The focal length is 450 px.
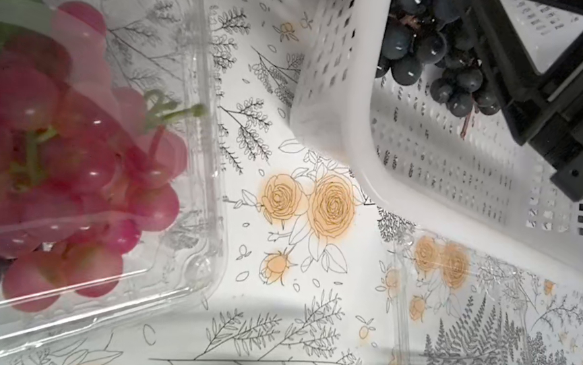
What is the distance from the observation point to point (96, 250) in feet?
0.52

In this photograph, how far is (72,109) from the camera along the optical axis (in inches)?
5.89

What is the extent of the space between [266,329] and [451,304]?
0.18 m

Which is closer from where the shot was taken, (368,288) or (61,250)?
(61,250)

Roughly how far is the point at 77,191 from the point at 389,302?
0.813 ft

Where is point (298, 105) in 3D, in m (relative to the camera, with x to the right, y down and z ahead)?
(0.005, -0.042, 0.259)

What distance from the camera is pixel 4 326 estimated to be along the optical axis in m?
0.20

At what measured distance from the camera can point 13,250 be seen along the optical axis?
0.14 metres

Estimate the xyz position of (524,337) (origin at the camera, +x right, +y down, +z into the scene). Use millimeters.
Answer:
(235, 144, 450)

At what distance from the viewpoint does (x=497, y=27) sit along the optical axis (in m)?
0.19

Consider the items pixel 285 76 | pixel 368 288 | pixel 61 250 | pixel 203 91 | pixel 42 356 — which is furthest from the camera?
pixel 368 288

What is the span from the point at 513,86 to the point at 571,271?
0.514 feet

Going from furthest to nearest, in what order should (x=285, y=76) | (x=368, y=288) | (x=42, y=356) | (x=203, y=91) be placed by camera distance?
(x=368, y=288)
(x=285, y=76)
(x=203, y=91)
(x=42, y=356)

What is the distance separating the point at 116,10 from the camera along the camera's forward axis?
22.2 cm

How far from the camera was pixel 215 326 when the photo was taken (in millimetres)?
258

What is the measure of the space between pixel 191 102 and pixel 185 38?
0.03 meters

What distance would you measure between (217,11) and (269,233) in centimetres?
12.3

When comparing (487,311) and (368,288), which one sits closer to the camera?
(368,288)

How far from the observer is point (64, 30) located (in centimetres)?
15.8

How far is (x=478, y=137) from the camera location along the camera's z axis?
39.2 centimetres

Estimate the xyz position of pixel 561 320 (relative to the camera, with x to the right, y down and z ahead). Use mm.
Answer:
(303, 143, 498)

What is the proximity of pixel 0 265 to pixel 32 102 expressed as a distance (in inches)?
1.98

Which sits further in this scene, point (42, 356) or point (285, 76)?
point (285, 76)
